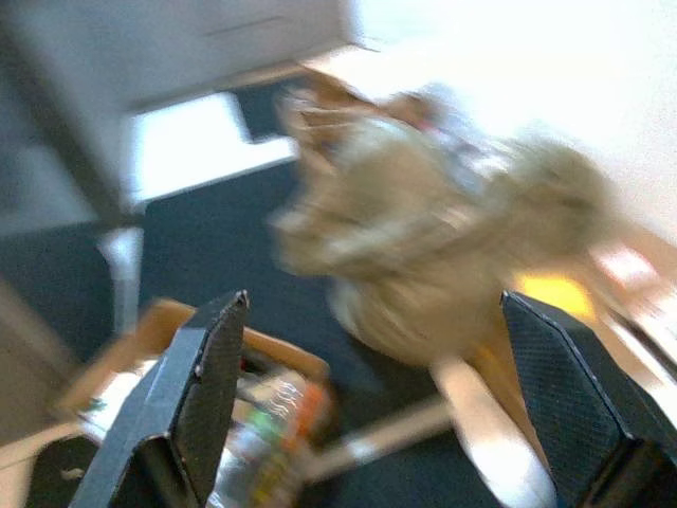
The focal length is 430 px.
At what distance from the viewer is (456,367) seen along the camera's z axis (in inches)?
37.74

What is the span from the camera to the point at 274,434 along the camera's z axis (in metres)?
0.824

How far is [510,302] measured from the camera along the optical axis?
0.370ft

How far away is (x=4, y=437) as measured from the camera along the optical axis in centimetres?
102.5

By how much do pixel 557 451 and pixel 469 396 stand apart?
89.9 cm

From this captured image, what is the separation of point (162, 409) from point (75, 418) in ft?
3.385

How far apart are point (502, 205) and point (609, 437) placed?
2.465 ft

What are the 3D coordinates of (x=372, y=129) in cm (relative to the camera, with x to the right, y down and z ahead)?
(6.7, -25.6, 89.4)

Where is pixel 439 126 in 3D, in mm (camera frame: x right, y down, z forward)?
(217, -276, 937)

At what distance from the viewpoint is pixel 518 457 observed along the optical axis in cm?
80.9

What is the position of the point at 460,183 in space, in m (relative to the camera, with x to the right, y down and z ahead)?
(0.218, -0.124, 0.776)

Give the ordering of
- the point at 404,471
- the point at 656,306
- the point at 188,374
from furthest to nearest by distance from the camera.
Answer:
the point at 404,471 > the point at 656,306 > the point at 188,374

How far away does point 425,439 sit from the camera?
0.882m

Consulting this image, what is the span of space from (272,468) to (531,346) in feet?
2.642

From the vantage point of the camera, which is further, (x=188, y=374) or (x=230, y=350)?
(x=230, y=350)

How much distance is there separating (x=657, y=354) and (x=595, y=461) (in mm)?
750

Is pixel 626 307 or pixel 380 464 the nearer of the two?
pixel 626 307

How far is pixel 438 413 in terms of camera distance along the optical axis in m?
0.910

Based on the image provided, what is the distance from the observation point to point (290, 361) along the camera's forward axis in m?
0.950

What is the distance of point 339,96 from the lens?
1.157 meters

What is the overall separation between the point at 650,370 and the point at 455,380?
380 millimetres

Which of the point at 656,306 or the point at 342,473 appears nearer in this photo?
the point at 656,306

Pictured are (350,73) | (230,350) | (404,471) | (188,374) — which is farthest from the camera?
(350,73)
